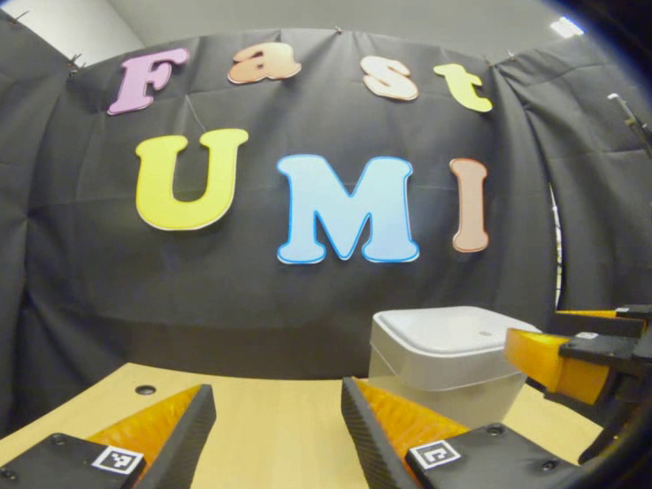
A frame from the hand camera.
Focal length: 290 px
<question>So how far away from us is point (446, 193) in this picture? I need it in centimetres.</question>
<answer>86.3 centimetres</answer>
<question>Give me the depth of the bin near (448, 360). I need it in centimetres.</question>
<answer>26.7 centimetres</answer>
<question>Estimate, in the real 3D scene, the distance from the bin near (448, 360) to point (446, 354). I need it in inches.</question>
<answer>0.3 inches</answer>
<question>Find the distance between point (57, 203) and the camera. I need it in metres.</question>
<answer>0.605 metres</answer>
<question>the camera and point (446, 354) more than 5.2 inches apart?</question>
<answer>Yes</answer>
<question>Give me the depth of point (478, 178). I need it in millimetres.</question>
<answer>903 millimetres</answer>
